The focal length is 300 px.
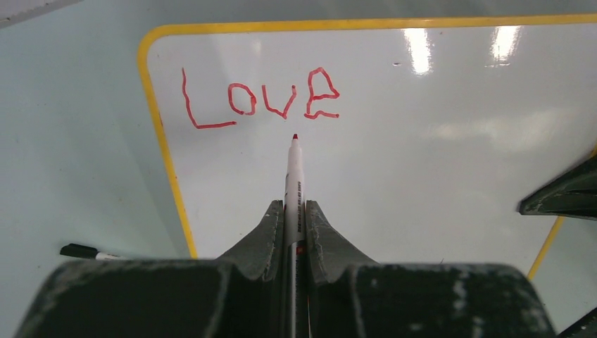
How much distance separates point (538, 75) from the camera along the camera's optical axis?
0.701ft

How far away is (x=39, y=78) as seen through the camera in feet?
1.35

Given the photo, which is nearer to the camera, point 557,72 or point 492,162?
point 557,72

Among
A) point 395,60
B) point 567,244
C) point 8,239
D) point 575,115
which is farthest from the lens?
point 567,244

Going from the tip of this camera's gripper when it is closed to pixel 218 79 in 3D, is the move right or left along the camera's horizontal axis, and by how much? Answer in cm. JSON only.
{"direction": "left", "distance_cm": 5.5}

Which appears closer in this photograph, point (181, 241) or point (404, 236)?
point (404, 236)

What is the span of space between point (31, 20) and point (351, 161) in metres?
0.51

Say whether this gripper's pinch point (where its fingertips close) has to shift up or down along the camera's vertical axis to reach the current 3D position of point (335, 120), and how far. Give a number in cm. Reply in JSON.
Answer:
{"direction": "up", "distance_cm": 5.5}

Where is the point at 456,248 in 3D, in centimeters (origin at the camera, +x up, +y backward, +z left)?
(-7.8, -29.7, -15.4)

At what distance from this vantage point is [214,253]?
30.4 cm

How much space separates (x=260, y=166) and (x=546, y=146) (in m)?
0.23

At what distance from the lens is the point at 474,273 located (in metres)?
0.03

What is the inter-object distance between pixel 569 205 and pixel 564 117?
3.34 inches

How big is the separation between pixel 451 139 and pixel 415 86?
0.183ft

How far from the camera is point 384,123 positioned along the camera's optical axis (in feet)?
0.75

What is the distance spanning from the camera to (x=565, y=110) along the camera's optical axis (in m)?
0.23

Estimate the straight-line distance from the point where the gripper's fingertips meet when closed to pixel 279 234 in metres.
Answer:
0.05

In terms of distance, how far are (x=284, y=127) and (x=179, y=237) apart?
23.0cm

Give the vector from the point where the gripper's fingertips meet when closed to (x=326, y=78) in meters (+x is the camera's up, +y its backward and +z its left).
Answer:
(0.082, -0.060, -0.019)

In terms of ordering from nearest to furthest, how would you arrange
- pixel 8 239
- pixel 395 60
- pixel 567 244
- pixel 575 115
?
1. pixel 395 60
2. pixel 575 115
3. pixel 8 239
4. pixel 567 244

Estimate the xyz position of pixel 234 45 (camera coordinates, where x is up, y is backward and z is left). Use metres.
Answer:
(0.080, -0.196, 0.043)

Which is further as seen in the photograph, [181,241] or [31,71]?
[31,71]

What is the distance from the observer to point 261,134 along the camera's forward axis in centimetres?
23.5

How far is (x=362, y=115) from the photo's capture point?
0.22 m

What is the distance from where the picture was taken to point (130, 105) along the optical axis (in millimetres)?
411

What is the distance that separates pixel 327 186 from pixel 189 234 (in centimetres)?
14.4

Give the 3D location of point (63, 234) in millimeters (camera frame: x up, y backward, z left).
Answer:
(-79, -365, 289)
